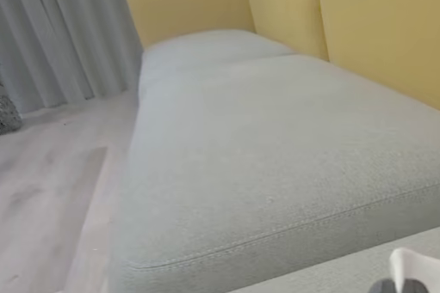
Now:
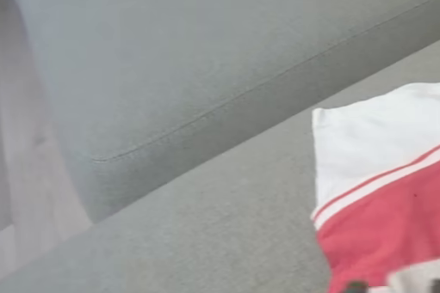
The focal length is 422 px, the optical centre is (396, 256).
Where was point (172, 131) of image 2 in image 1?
[208, 253]
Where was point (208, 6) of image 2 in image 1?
[280, 146]
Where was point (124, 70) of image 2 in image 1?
[187, 189]
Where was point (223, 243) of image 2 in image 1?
out of view
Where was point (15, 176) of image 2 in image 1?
[84, 247]
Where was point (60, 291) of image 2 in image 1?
out of view
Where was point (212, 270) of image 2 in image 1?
out of view
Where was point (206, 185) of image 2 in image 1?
out of view
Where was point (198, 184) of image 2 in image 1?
out of view
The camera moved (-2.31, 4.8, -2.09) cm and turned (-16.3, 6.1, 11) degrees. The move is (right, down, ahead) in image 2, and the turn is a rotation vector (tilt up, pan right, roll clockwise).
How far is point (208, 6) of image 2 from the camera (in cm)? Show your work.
In image 1: (280, 146)
Lens distortion: too large to triangulate
Estimated depth ≈ 52.6 cm
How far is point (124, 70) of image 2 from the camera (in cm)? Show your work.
In image 1: (187, 189)
Lens distortion: too large to triangulate
Estimated depth ≈ 47.8 cm
